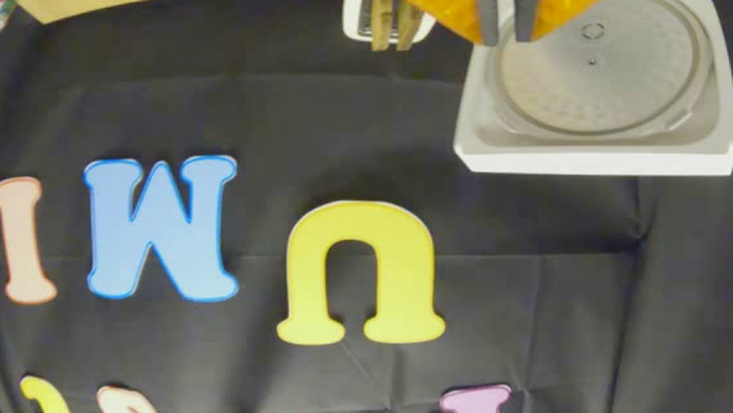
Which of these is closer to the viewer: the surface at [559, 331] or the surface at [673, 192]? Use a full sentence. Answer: Between the surface at [673, 192] and the surface at [559, 331], the nearer to the camera turns out to be the surface at [673, 192].
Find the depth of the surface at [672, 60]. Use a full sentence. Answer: In camera coordinates, the surface at [672, 60] has a depth of 285 mm.
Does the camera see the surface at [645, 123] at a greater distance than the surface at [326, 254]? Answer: Nope.
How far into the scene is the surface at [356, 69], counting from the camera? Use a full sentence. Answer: Looking through the camera, the surface at [356, 69] is about 812 mm away.
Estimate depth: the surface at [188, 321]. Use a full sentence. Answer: The camera is separated from the surface at [188, 321] by 801 mm.
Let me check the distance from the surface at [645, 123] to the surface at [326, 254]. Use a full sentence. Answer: The surface at [326, 254] lies at a distance from the surface at [645, 123] of about 663 mm.
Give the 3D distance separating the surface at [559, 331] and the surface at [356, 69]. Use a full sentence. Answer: The surface at [559, 331] and the surface at [356, 69] are 858 mm apart.
